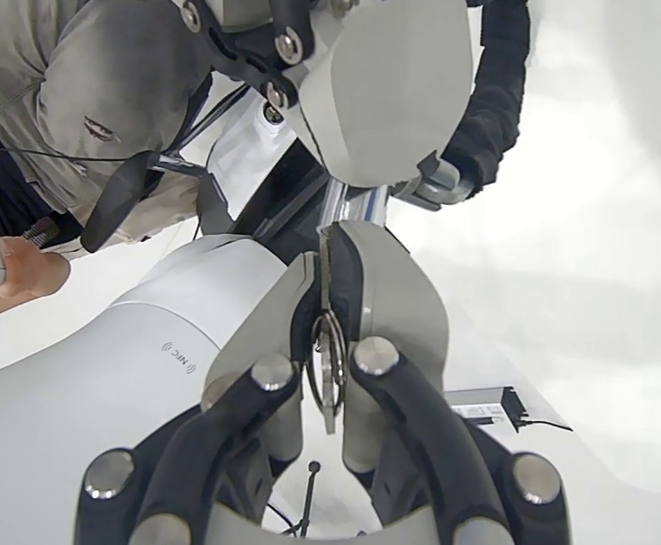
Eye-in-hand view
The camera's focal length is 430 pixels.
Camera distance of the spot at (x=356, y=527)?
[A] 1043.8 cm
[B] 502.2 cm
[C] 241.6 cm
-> C
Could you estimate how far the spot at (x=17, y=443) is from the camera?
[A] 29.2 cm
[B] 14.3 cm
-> A
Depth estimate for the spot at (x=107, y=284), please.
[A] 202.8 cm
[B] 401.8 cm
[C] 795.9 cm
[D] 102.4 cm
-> A
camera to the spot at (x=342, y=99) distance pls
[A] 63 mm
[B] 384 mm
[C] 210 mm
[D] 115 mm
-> D
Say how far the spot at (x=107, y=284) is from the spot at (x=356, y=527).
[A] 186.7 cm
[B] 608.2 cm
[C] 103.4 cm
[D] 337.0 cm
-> A
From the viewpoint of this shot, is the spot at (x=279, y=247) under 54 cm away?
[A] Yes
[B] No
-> B
